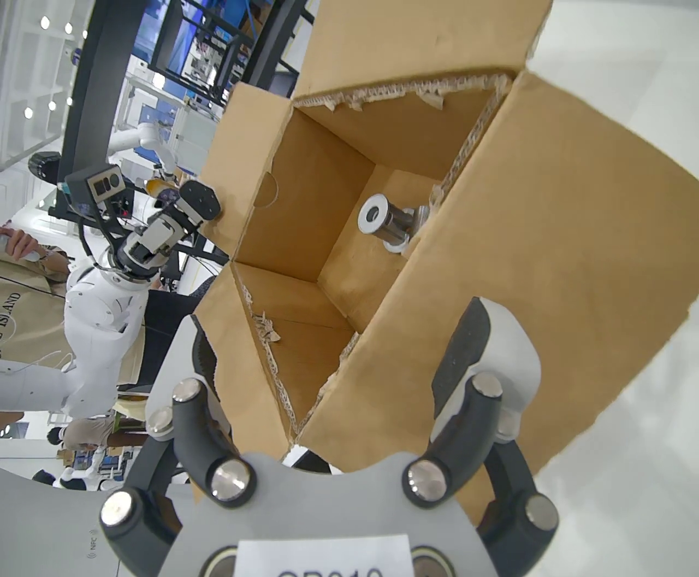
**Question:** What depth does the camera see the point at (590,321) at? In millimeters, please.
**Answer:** roughly 121 mm

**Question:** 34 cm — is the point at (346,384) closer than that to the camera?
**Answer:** yes

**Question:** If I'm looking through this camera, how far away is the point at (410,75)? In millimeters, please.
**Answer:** roughly 156 mm

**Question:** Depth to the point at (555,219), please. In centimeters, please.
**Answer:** roughly 11.1 cm

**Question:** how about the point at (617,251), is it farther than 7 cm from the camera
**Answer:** yes

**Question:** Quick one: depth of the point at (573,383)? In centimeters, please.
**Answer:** roughly 13.3 cm

